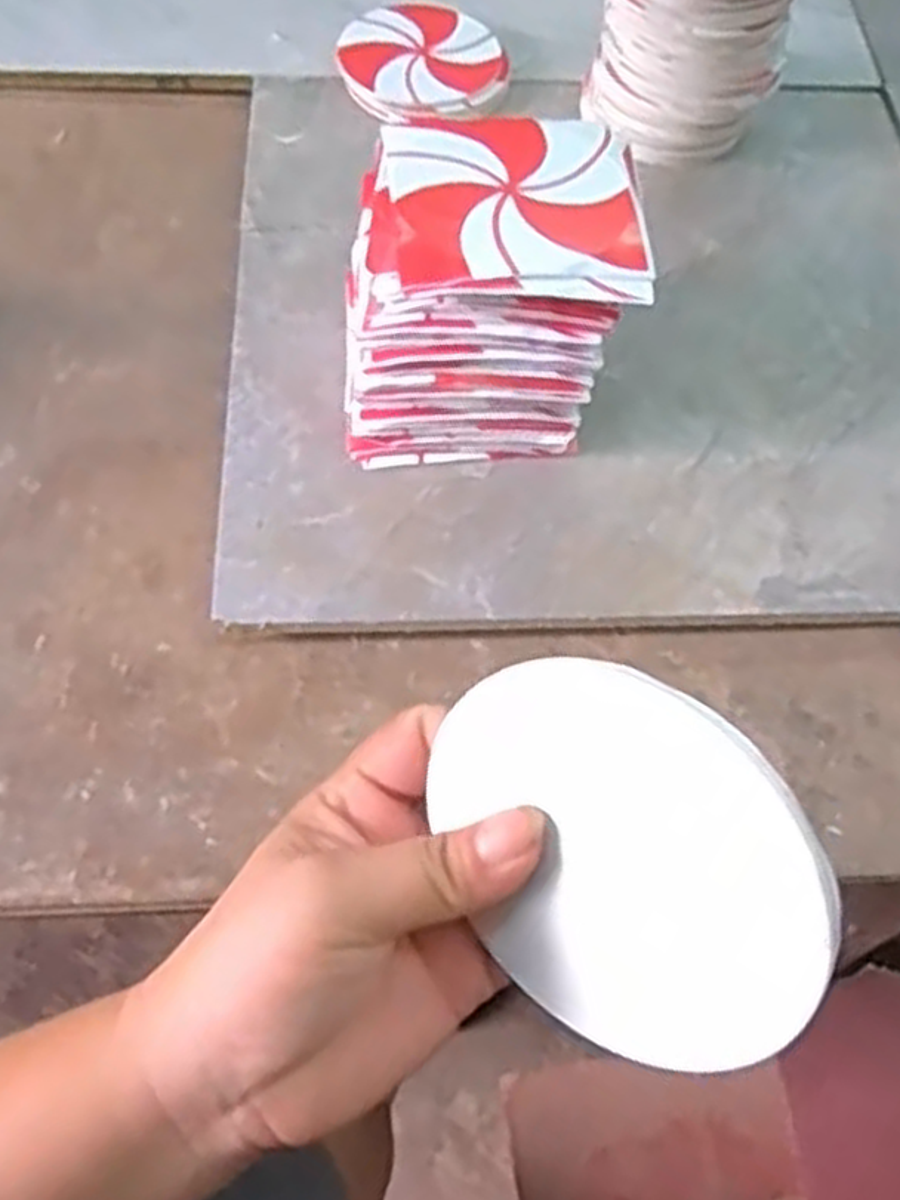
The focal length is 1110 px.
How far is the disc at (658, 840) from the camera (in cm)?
24.6
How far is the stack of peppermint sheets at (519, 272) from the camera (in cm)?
51.7
